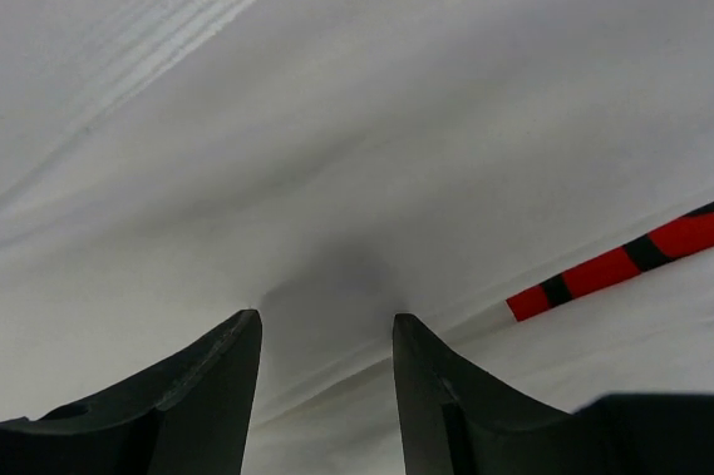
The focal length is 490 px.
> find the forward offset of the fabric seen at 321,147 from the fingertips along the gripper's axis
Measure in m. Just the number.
0.031
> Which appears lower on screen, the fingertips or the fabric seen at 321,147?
the fingertips
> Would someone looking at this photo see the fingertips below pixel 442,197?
yes
